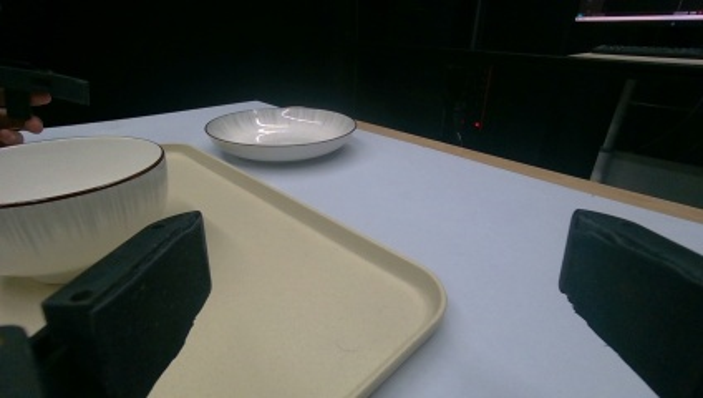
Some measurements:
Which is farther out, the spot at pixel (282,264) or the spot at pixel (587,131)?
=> spot at pixel (587,131)
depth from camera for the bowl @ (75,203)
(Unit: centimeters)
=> 17.0
